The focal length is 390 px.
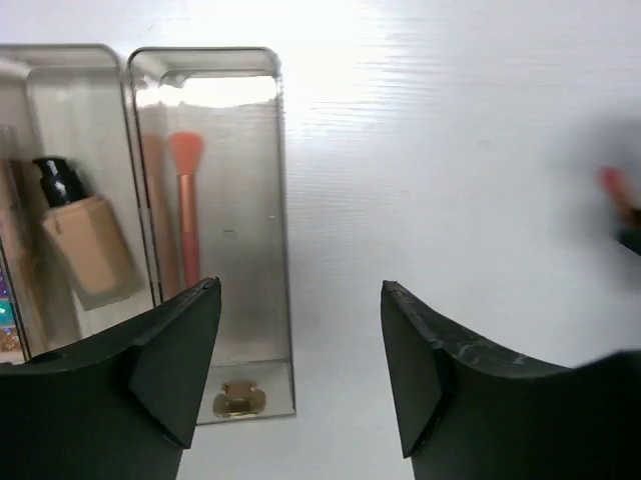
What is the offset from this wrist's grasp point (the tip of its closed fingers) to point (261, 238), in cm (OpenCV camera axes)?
(-3.3, -2.1, 14.4)

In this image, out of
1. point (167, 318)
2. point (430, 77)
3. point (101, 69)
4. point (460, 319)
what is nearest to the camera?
point (167, 318)

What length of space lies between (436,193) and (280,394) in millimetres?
189

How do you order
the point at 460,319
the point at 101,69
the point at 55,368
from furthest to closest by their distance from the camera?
the point at 460,319, the point at 101,69, the point at 55,368

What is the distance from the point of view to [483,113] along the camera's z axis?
0.949 feet

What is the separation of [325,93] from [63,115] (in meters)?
0.174

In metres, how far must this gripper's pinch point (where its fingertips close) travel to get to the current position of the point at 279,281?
0.157

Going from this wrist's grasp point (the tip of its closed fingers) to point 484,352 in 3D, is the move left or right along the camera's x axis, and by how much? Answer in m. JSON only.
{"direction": "right", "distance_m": 0.040}

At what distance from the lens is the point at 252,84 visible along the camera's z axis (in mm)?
265

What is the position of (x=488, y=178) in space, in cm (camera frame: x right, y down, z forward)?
(13.6, -5.1, 30.3)

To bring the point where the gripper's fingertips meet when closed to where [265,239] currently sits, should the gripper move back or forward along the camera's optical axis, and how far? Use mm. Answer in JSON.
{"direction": "forward", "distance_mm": 145}

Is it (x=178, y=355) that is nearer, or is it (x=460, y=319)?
(x=178, y=355)

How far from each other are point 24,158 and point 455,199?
30.4 cm

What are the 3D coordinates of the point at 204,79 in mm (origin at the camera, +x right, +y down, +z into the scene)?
(-72, -110, 260)

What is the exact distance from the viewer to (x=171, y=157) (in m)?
0.270

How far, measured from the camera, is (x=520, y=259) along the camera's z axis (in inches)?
12.77

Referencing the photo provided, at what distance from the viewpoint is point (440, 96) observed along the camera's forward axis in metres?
0.282

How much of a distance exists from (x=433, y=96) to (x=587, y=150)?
136 millimetres

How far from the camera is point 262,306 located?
30.7 cm

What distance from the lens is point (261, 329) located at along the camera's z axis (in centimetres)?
31.2

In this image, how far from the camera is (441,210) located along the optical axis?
30.5 centimetres

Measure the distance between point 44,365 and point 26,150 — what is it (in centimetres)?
25.0

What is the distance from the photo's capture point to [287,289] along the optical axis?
304 millimetres

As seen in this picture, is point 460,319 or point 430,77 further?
point 460,319

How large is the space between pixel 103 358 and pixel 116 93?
236 millimetres

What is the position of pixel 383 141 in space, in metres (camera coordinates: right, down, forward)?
(0.051, -0.075, 0.286)
